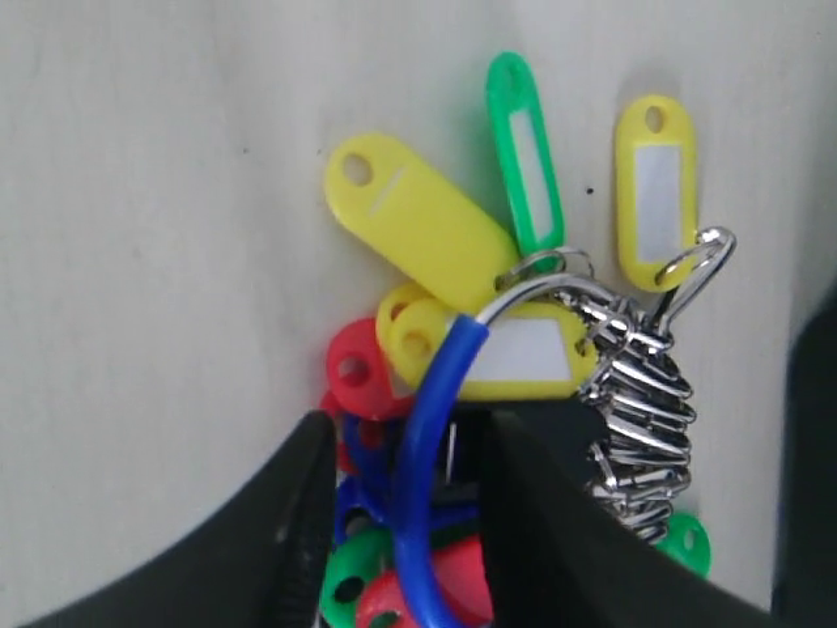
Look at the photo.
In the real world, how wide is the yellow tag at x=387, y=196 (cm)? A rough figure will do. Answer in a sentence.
In reality, the yellow tag at x=387, y=196 is 2 centimeters wide.
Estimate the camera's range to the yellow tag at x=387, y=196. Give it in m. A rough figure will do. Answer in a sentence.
The z-distance from the camera to the yellow tag at x=387, y=196 is 0.13 meters.
